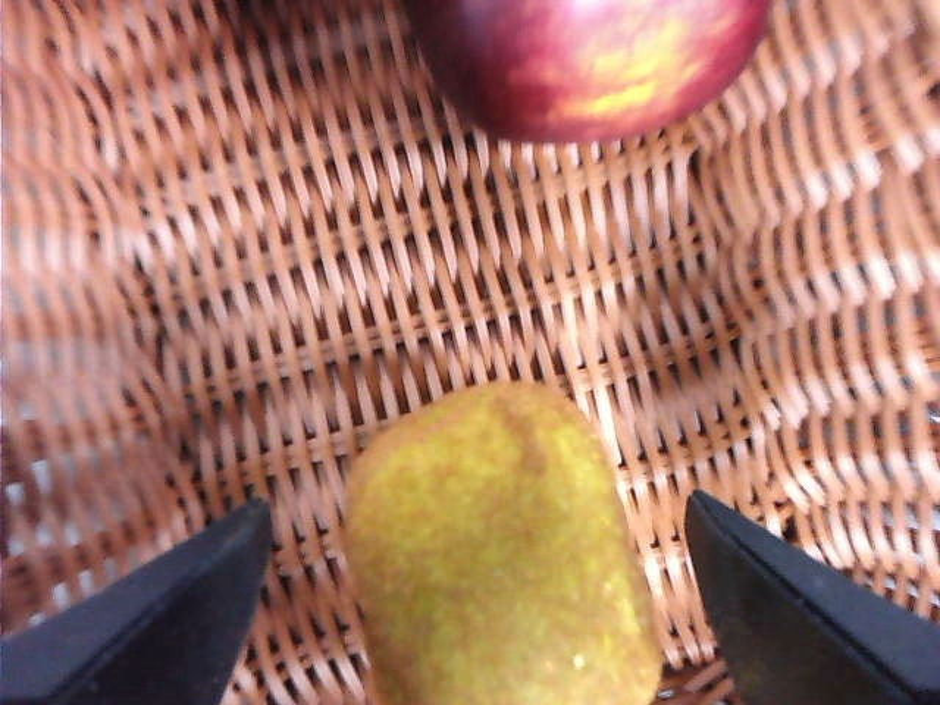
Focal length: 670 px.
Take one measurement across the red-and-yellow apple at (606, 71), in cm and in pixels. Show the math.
Real span: about 5.4 cm
Opposite edges: (432, 71), (740, 71)
Span in pixels = 740 - 432 = 308 px
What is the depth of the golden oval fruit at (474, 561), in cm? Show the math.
Real span: about 4.8 cm
Opposite edges: (355, 584), (628, 532)
Span in pixels = sqrt((628 - 355)^2 + (584 - 532)^2) = 278 px
Depth = focal length * real span / span in pixels = 670 * 4.8 / 278 = 11.6 cm
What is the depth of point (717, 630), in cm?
10.9
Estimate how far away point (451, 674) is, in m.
0.107
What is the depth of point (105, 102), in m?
0.148
